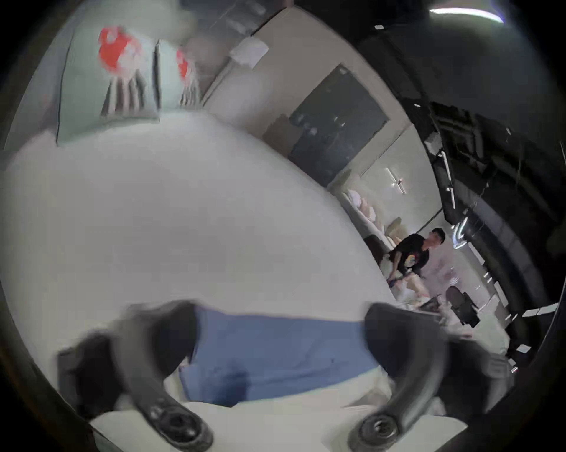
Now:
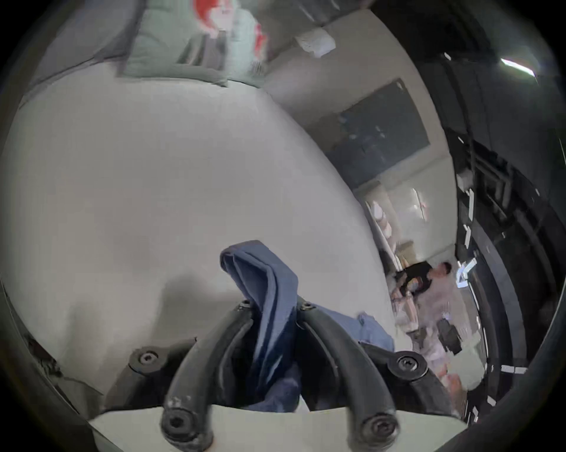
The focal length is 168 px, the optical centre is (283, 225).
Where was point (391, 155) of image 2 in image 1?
[355, 140]
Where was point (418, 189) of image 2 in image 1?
[390, 166]
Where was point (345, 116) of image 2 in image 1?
[299, 116]
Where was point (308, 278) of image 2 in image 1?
[263, 291]
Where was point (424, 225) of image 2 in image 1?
[407, 199]
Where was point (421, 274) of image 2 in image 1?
[416, 248]
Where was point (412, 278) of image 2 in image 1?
[408, 254]
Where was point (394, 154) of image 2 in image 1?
[357, 139]
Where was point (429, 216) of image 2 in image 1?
[409, 189]
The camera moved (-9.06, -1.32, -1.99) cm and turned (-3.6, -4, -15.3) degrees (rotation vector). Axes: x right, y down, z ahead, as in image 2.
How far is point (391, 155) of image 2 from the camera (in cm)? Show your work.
Same point in image 1: (355, 140)
Lens distortion: too large to triangulate
Estimated depth ≈ 252.2 cm
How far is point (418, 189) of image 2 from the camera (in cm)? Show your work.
Same point in image 1: (390, 166)
Lens distortion: too large to triangulate
Estimated depth ≈ 283.5 cm
